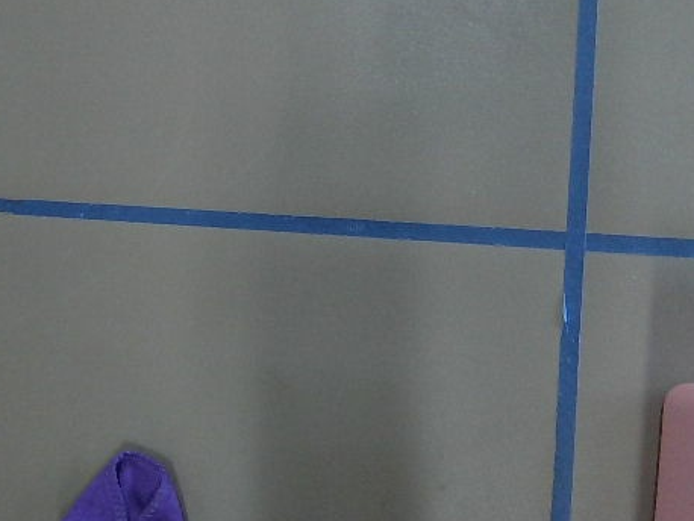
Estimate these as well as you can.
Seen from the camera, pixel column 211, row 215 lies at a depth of 42 centimeters.
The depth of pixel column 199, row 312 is 42 centimeters.
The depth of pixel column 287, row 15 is 42 centimeters.
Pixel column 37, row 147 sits 43 centimeters from the camera.
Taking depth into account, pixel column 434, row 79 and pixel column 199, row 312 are 19 centimeters apart.
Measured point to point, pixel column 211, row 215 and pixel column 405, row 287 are 12 centimeters apart.
